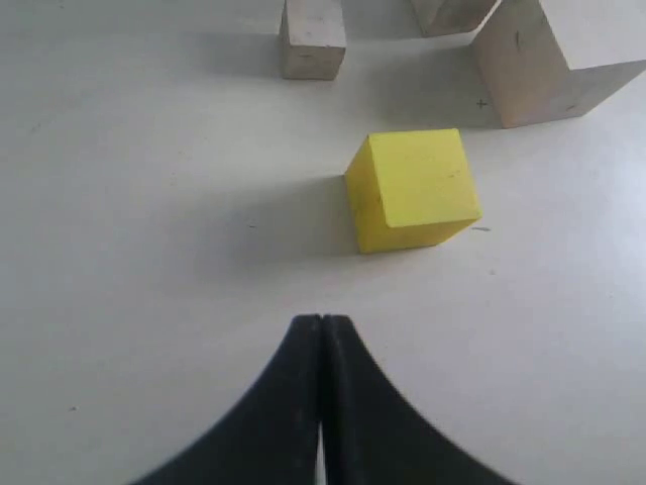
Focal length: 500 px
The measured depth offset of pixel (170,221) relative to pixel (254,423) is 24.5 cm.
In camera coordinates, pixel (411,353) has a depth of 31.9 cm.
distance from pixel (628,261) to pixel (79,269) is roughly 38.0 cm
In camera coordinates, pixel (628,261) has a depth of 37.3 cm.
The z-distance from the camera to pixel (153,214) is 31.7 cm.
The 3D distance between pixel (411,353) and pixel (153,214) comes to 18.6 cm.
